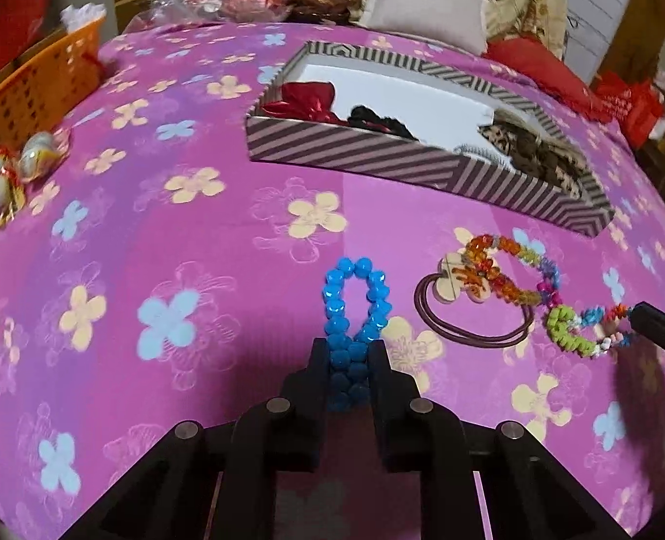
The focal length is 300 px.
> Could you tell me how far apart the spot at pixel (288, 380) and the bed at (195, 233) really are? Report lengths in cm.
My estimate is 11.5 centimeters.
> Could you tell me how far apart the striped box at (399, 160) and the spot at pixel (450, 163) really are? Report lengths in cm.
My estimate is 3.5 centimeters.
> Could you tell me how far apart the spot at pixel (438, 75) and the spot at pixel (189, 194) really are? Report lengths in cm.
My estimate is 33.2 centimeters.
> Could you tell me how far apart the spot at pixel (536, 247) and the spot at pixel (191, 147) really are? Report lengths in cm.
My estimate is 28.6 centimeters.
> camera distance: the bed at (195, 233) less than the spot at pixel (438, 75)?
yes
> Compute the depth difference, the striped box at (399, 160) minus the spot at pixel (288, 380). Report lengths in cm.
The striped box at (399, 160) is farther by 9.8 centimeters.
